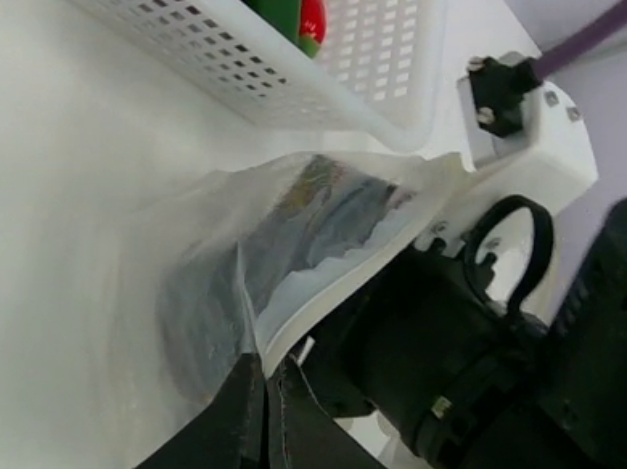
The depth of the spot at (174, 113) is 37.1 cm.
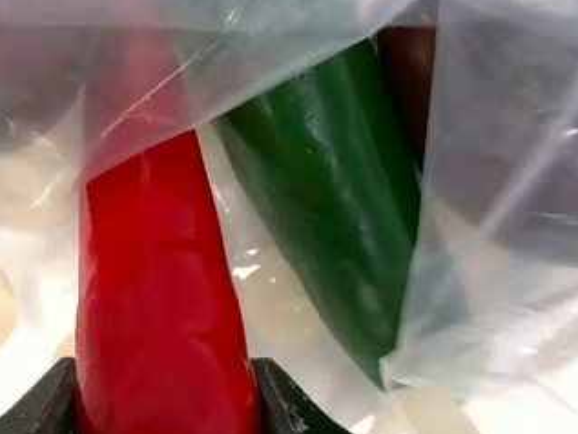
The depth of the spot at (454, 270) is 17.6 cm.
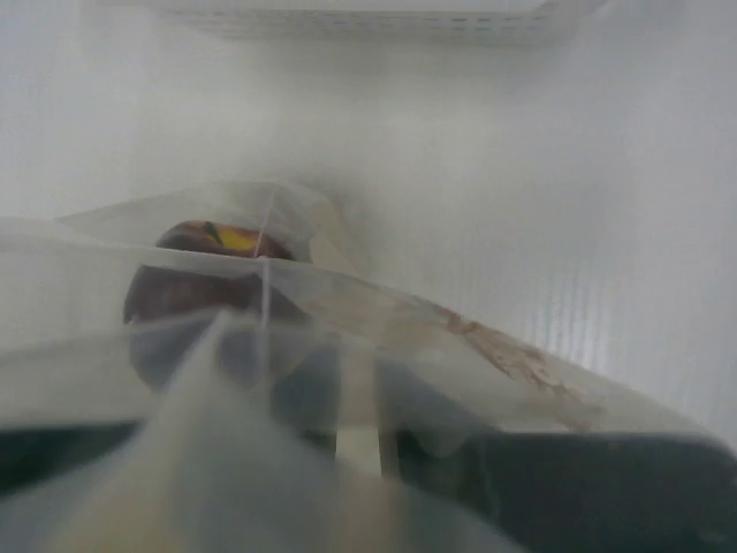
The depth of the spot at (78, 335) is 24.0 cm.
